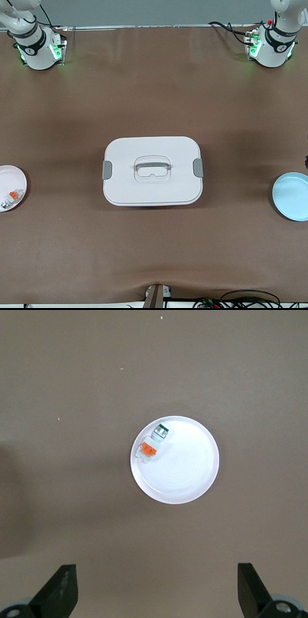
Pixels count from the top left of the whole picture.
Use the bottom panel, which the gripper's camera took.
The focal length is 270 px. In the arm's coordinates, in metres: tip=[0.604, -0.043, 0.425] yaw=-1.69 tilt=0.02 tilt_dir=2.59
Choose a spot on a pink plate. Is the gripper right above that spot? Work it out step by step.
Pink plate: at (196, 476)
Where the gripper would land: (170, 469)
Error right in the image ≈ 0.055 m
Error up in the image ≈ -0.015 m
Image right, in the arm's axes = (cos(yaw), sin(yaw)) = (cos(-1.69), sin(-1.69)) = (-0.119, -0.993)
Image up, in the arm's axes = (-sin(yaw), cos(yaw)) = (0.993, -0.119)
Move = error right * image right + error up * image up = 0.055 * (-0.119, -0.993) + (-0.015) * (0.993, -0.119) = (-0.021, -0.053) m
Target = tip + move = (0.604, -0.043) + (-0.021, -0.053) = (0.583, -0.096) m
Length of the move = sqrt((-0.021)^2 + (-0.053)^2) = 0.057 m
Lined up (within 0.02 m)? 0.057 >= 0.02, so no
